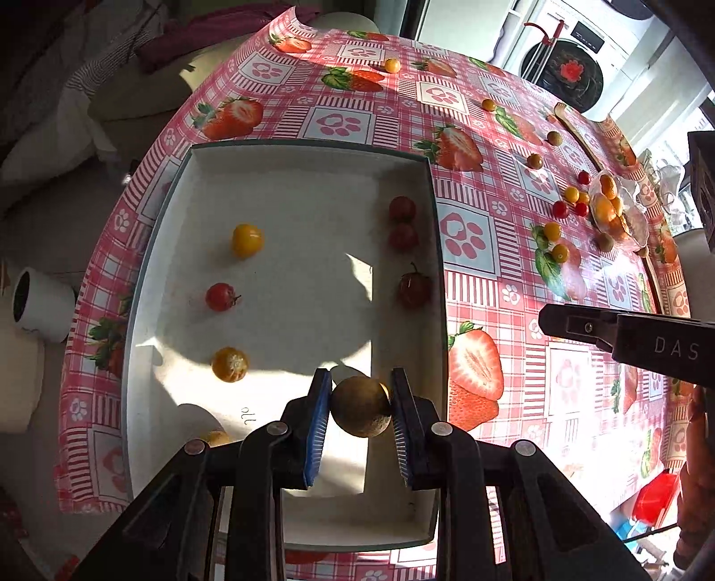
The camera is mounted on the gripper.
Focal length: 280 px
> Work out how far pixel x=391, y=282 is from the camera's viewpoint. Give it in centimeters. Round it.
20
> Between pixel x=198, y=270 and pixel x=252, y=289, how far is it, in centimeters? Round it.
5
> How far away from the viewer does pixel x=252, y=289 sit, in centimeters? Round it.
19
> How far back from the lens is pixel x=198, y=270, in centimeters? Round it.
19
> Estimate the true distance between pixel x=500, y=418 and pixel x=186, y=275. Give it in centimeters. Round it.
27
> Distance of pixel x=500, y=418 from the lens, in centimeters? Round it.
19
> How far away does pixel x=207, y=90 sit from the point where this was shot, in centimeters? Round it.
20
